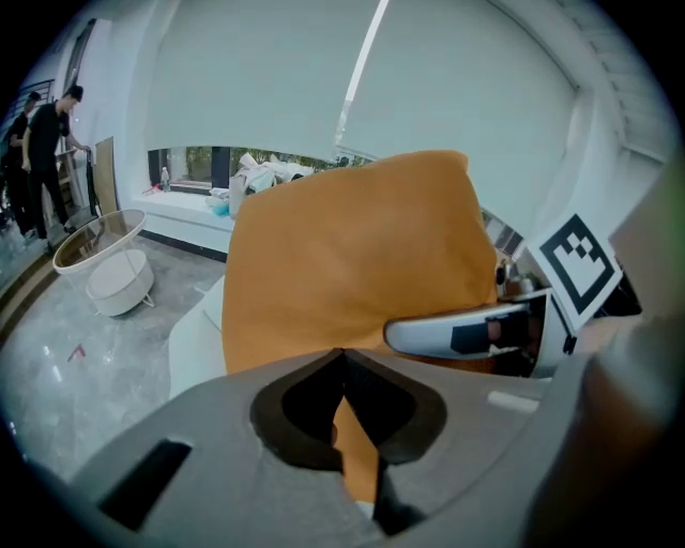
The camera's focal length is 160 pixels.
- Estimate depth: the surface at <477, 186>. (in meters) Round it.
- 0.82 meters.
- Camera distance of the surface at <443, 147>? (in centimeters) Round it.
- 72 centimeters.
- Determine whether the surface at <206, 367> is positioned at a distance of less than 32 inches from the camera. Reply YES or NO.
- YES.
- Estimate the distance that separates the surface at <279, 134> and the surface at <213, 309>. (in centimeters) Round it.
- 97 centimeters.
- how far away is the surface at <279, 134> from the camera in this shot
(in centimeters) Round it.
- 73 centimeters.
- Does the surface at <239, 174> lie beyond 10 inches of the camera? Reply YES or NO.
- YES.
